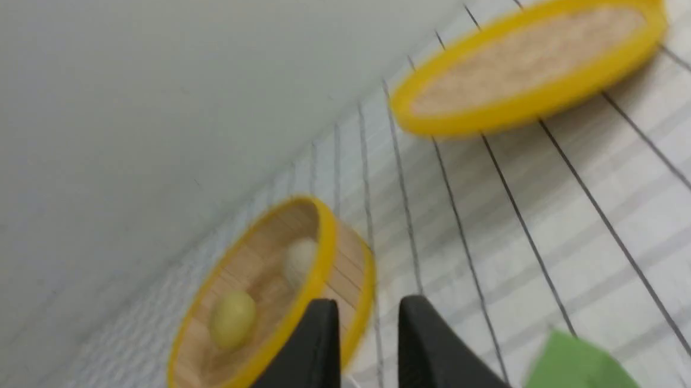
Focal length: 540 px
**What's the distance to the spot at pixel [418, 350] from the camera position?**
About 91 mm from the camera.

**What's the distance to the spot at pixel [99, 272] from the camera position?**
About 910 mm from the camera.

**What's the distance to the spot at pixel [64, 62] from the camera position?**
About 709 mm from the camera.

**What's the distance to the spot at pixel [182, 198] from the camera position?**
About 847 mm from the camera.

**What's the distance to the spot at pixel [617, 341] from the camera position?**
About 286 mm from the camera.

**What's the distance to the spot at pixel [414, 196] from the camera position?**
About 527 mm from the camera.

